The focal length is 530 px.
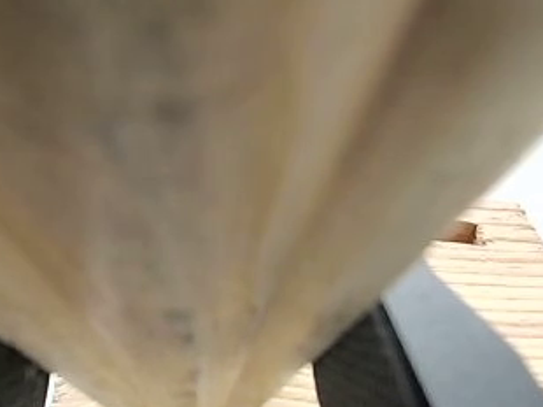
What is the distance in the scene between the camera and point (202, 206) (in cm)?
4.8

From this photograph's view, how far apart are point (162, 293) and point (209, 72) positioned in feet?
0.10

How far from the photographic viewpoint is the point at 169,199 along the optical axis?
0.153 feet

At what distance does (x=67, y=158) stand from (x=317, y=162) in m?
0.02

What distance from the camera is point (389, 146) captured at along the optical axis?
0.05m

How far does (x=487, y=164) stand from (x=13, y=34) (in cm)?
4.2

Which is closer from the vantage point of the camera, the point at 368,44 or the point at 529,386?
the point at 368,44

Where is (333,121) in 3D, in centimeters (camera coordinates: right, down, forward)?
(0.5, -0.7, 4.5)

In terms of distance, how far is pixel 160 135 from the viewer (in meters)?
0.04

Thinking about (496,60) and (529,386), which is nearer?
(496,60)

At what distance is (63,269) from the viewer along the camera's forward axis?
0.05 meters

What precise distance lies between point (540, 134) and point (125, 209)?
3.8 cm

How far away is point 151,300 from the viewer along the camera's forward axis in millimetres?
59

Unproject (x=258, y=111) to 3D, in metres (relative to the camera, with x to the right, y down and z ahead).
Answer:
(-0.001, -0.007, 0.041)

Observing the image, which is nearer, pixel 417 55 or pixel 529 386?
pixel 417 55

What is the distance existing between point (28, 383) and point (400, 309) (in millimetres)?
53

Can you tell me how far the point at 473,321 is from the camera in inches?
2.73

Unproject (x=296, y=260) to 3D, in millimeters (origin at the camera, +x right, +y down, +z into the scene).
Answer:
(3, 6, 58)

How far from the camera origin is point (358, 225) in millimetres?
56

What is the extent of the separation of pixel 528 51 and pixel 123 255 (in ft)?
0.13

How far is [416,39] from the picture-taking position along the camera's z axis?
41 mm
